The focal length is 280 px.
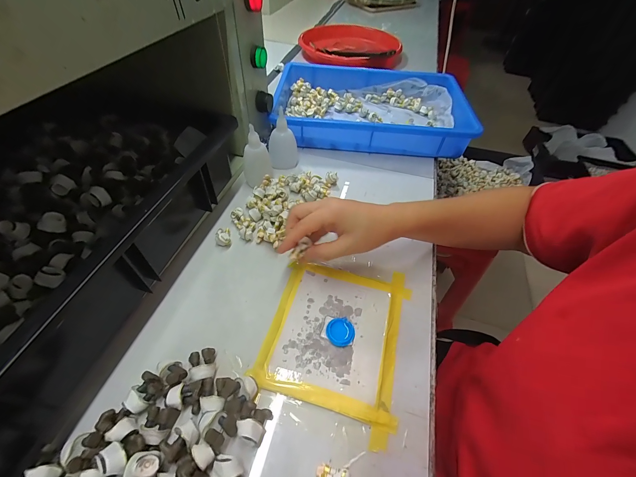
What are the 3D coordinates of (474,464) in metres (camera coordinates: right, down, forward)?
(0.144, 0.209, 0.256)

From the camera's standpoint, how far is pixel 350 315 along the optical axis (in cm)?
31.5

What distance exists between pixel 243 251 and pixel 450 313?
80.3cm

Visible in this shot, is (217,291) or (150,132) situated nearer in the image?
(217,291)

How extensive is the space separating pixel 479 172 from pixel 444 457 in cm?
71.4

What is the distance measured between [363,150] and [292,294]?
0.317 metres

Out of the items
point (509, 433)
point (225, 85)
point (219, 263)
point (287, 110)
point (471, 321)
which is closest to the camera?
point (509, 433)

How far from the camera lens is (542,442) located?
7.69 inches

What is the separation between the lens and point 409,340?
30.3 cm

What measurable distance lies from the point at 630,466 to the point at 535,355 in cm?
8.2

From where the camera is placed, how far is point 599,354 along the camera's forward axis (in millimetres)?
190

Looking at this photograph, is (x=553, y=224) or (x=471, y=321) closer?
(x=553, y=224)

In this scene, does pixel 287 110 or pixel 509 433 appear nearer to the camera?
pixel 509 433

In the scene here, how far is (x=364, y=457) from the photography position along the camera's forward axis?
0.235 m

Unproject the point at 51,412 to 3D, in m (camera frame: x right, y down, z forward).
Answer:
(-0.221, 0.144, 0.231)

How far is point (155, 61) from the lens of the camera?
385 millimetres

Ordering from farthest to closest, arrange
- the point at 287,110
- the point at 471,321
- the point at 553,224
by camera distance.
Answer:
the point at 471,321 > the point at 287,110 > the point at 553,224

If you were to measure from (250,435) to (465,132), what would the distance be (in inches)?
19.93

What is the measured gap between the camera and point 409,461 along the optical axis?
9.29 inches

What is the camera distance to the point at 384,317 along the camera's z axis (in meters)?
0.314

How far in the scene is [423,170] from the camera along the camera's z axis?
48.9 centimetres

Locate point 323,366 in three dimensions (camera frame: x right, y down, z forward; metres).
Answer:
(0.005, 0.129, 0.279)

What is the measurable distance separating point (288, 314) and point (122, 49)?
0.912ft
